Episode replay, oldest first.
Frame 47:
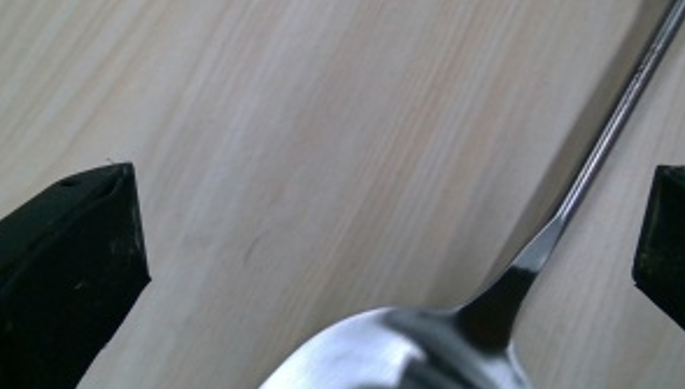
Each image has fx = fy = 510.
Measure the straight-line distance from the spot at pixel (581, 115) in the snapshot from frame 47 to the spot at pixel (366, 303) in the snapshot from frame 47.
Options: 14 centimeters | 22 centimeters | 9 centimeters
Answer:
9 centimeters
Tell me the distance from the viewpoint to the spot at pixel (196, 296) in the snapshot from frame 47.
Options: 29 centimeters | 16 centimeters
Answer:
16 centimeters
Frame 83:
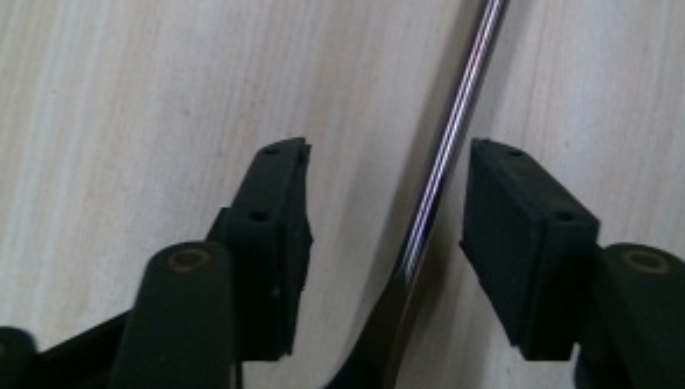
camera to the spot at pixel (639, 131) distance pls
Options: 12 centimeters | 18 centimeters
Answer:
12 centimeters
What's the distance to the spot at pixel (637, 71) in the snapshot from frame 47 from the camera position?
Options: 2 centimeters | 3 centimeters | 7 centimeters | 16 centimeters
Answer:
16 centimeters
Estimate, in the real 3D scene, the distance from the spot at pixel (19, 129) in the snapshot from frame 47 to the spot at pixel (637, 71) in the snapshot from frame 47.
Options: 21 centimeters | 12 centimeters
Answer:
21 centimeters
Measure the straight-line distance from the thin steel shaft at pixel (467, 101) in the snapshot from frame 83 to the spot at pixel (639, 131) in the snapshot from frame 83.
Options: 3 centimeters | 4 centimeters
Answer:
4 centimeters
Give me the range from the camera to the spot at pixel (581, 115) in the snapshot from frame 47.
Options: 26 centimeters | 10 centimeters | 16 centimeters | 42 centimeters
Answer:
16 centimeters
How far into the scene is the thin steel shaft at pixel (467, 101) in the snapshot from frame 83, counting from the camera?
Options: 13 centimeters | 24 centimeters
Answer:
13 centimeters
